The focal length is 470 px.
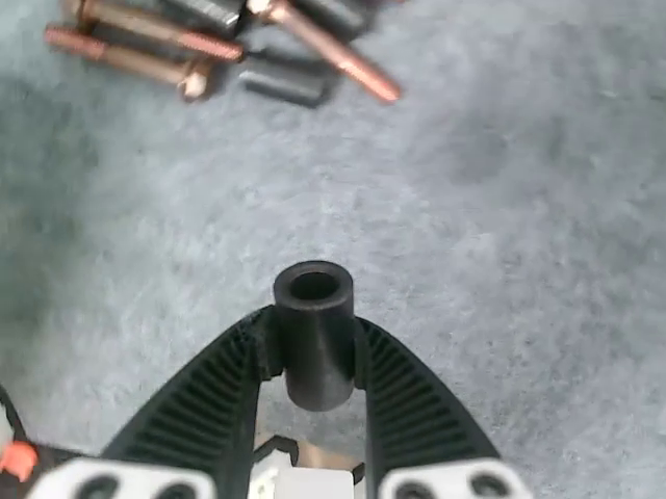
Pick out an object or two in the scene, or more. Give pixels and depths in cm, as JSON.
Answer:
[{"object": "black sleeve", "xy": [314, 312], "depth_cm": 11.2}]

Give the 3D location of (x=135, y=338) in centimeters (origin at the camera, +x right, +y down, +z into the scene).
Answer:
(-11.1, 4.7, 25.2)

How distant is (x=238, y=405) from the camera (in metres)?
0.096

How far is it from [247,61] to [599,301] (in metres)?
0.211

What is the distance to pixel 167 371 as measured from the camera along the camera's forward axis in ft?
0.847

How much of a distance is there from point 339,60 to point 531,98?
90 millimetres

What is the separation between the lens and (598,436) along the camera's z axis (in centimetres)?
27.1

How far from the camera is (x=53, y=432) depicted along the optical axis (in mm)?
269

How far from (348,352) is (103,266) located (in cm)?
17.2

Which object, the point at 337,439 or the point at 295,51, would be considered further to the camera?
the point at 337,439

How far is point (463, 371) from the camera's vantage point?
10.19 inches

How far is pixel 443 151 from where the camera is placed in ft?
0.738

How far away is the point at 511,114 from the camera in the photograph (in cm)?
22.0

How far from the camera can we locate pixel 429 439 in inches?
3.41

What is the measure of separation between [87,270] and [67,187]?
43mm

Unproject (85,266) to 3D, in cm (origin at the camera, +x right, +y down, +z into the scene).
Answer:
(-13.1, 0.8, 24.1)

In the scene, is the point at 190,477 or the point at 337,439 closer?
the point at 190,477

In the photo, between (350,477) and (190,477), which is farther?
(350,477)
